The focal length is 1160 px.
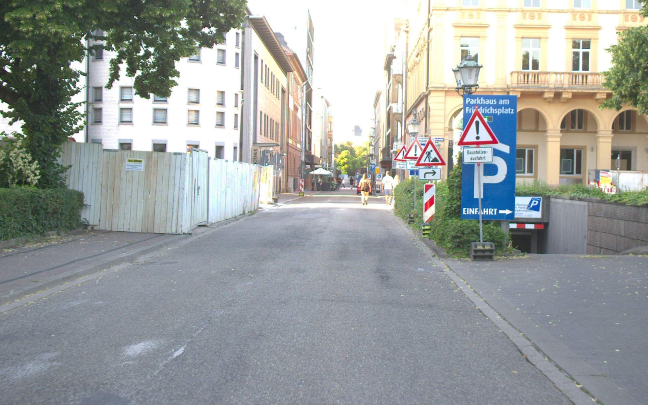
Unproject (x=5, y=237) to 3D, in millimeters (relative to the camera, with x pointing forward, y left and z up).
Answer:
(21474, 5869, -717)

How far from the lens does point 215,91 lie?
66.6 meters

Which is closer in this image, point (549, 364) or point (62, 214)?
point (549, 364)

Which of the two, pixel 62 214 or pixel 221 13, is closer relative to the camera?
pixel 62 214

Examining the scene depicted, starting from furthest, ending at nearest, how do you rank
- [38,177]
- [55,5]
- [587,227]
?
[587,227] > [38,177] > [55,5]

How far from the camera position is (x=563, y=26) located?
73.0 metres

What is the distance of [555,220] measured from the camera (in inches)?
1548

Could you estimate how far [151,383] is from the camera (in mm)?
8711

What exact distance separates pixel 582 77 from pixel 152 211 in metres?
48.8

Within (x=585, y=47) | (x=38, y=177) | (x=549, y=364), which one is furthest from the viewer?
(x=585, y=47)

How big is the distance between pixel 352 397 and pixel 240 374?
117 centimetres

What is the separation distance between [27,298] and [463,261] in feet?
34.0

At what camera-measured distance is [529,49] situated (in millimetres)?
73014

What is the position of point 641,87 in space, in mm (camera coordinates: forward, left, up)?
(36401, -10051, 3477)

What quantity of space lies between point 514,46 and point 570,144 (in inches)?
281

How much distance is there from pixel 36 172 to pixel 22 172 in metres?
1.01

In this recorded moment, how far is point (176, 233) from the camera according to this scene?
93.2 ft

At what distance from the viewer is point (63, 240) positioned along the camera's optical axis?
24247mm

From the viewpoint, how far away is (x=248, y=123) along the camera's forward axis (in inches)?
2747

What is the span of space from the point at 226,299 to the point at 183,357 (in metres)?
4.74

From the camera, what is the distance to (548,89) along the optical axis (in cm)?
7181

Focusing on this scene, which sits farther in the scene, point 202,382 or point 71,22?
point 71,22

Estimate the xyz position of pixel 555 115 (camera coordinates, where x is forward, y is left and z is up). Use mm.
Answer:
(73148, -14799, 5232)
